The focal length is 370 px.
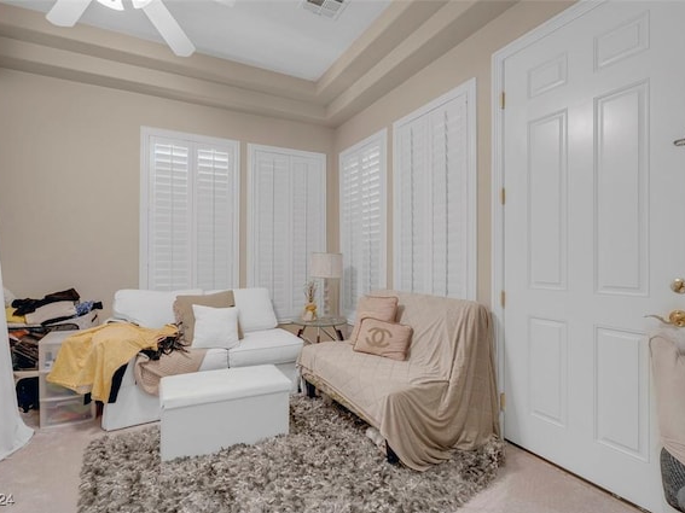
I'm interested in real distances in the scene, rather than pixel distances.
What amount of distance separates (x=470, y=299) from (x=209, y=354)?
2.04m

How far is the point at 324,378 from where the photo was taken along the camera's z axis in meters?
2.70

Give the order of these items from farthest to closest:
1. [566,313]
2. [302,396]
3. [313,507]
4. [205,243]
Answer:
[205,243]
[302,396]
[566,313]
[313,507]

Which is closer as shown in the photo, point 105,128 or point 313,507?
point 313,507

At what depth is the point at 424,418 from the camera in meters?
2.08

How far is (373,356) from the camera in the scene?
2727 mm

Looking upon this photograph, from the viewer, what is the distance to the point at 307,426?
252cm

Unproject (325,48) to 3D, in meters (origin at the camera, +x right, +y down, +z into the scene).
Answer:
(-0.16, -1.86, 3.29)

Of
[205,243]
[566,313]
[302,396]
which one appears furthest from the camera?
[205,243]

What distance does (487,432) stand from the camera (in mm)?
2311

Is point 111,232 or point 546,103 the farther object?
point 111,232

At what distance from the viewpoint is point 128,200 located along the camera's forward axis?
350 centimetres

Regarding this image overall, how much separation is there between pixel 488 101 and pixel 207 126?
277 centimetres

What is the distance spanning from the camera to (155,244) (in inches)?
142

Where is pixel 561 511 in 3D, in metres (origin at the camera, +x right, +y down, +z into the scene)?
(1.03, 1.21, 1.77)

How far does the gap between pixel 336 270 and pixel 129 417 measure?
213cm

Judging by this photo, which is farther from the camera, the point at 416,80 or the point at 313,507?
the point at 416,80

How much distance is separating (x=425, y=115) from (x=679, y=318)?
220 cm

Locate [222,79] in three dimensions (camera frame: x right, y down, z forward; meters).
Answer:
(-1.16, -1.72, 3.54)

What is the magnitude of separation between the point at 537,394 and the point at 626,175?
51.5 inches

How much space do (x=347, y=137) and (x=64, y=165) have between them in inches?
111

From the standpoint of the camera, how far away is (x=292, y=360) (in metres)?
3.26

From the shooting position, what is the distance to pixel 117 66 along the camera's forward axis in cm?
322
